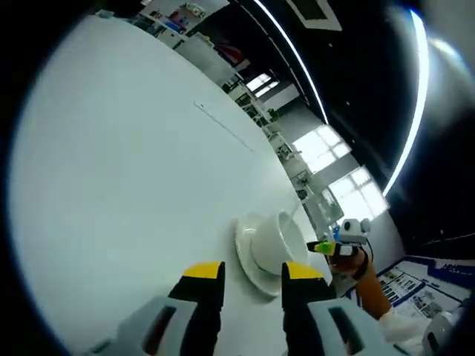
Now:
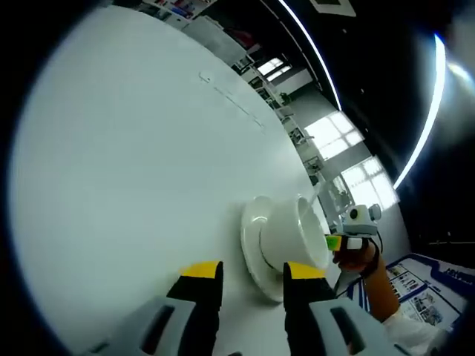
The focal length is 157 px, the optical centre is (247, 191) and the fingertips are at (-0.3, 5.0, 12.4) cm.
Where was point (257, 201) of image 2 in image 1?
[249, 217]
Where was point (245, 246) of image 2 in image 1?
[240, 254]
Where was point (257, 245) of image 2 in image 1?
[250, 253]
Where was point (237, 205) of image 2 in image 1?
[230, 220]
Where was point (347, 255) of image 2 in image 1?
[340, 260]
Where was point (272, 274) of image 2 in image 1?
[265, 280]
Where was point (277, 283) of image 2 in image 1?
[273, 285]
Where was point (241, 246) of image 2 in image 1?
[237, 254]
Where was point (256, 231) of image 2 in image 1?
[247, 241]
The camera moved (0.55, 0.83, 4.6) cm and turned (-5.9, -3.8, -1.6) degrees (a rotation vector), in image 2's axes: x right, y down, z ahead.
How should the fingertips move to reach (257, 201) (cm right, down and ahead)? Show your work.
Same point in image 1: (249, 217)
Lens distortion: small
With the camera's turn undone = (249, 217) rotated by (5.9, 3.8, 1.6) degrees = (259, 201)
Shift in x = 259 - 257 = 2 px, too small to triangulate
Estimated depth ~ 21.8 cm
Right of the camera = (x - centre x) * depth / focal length = (257 - 247) * 21.8 / 157 = 1.4 cm
Down from the camera = (y - centre y) * depth / focal length = (201 - 191) * 21.8 / 157 = 1.4 cm
From the fingertips = (right, down, depth) - fingertips = (1.4, 1.4, 21.8) - (-0.3, 5.0, 12.4) = (1.7, -3.6, 9.4) cm
Would closing now pinch that exact spot? no
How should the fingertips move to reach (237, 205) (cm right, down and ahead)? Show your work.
Same point in image 1: (230, 220)
Lens distortion: small
With the camera's turn undone = (230, 220) rotated by (5.9, 3.8, 1.6) degrees = (240, 203)
Shift in x = 240 - 237 = 3 px, too small to triangulate
Estimated depth ~ 20.7 cm
Right of the camera = (x - centre x) * depth / focal length = (237 - 247) * 20.7 / 157 = -1.3 cm
Down from the camera = (y - centre y) * depth / focal length = (205 - 191) * 20.7 / 157 = 1.8 cm
From the fingertips = (right, down, depth) - fingertips = (-1.3, 1.8, 20.7) - (-0.3, 5.0, 12.4) = (-1.0, -3.2, 8.3) cm
Would closing now pinch that exact spot? no
